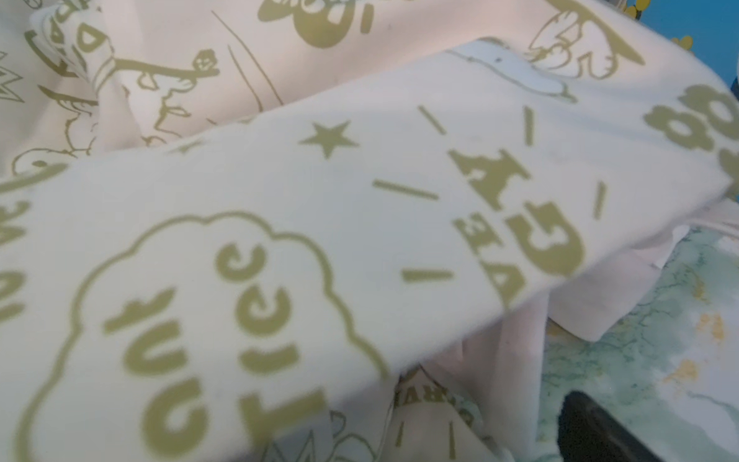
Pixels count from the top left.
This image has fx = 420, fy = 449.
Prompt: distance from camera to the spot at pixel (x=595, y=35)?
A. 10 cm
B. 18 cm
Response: A

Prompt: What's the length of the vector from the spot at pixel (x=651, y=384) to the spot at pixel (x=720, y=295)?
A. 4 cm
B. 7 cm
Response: B

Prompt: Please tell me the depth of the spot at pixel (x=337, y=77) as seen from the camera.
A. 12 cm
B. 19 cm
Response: A

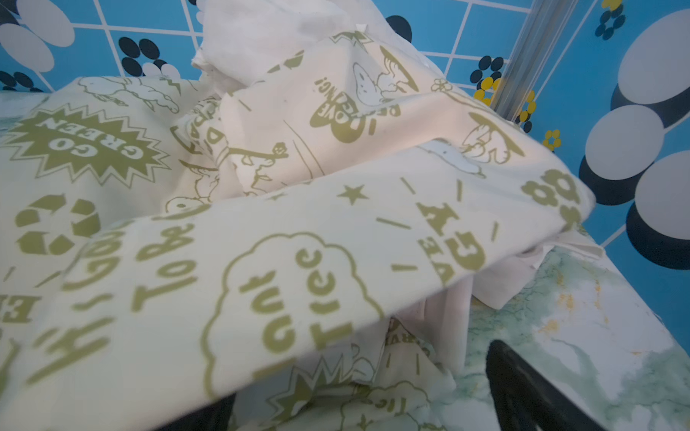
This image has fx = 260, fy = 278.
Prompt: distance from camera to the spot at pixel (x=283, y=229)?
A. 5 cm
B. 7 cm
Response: B

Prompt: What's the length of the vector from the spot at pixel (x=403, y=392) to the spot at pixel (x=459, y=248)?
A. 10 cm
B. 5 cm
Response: A

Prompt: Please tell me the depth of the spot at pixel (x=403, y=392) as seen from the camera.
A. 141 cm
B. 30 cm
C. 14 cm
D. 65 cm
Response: C

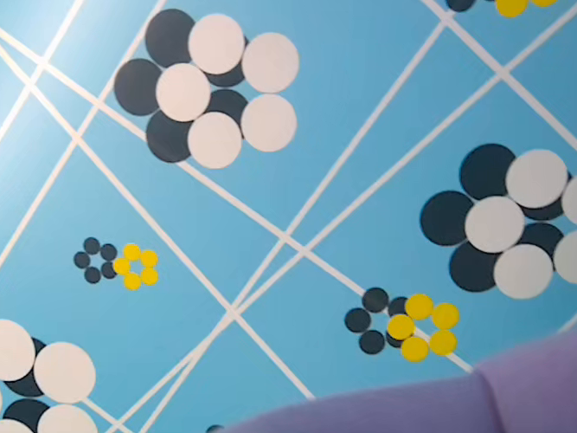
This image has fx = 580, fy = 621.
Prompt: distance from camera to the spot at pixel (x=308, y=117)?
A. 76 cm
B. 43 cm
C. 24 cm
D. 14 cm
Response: B

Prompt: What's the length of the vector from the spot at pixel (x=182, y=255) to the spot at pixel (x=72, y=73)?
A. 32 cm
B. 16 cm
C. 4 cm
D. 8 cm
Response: B

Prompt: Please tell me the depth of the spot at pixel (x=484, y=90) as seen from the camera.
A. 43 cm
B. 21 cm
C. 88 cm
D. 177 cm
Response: A

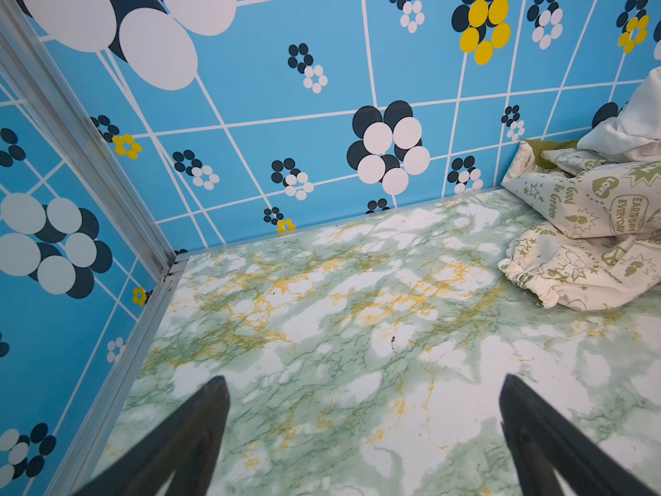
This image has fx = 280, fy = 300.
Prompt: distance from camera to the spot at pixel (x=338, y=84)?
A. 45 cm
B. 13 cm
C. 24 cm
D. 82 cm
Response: A

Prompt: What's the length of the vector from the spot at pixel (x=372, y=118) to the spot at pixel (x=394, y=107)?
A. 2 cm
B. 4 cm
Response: B

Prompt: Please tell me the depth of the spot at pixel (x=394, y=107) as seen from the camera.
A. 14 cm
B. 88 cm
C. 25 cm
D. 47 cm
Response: D

